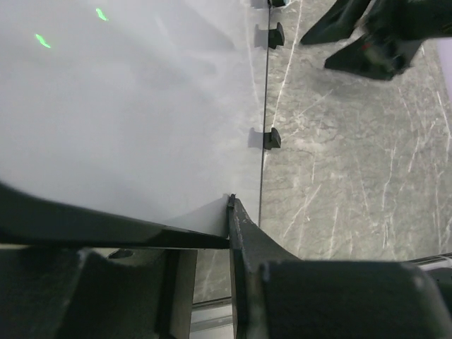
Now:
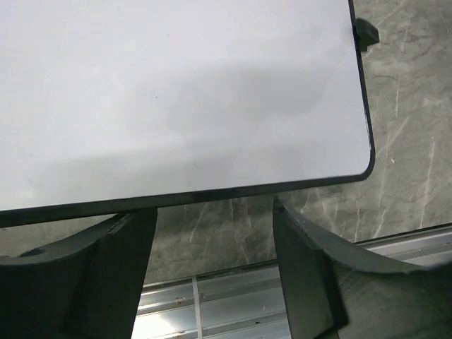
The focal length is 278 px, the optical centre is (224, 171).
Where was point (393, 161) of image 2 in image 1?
[308, 219]
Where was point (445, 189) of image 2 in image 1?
[344, 245]
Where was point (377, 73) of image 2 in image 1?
[300, 147]
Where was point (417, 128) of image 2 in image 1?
[326, 195]
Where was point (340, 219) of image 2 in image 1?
hidden
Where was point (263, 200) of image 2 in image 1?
hidden
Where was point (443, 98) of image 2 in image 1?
[344, 174]
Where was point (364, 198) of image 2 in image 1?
[285, 248]
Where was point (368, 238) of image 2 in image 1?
hidden
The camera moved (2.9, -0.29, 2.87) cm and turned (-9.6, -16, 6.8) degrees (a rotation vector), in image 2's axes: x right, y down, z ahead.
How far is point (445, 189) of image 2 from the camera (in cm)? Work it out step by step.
Same point in image 1: (344, 245)
Lens distortion: small
Without the rotation = (344, 245) rotated by (9.6, 16, -6.8) degrees = (453, 184)
Shift in x = 453 − 445 = 8 px, too small to triangulate
Depth by eye ≈ 28.9 cm
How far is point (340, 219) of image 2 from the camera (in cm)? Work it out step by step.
Same point in image 1: hidden, so can't triangulate
Depth by eye ≈ 26.9 cm
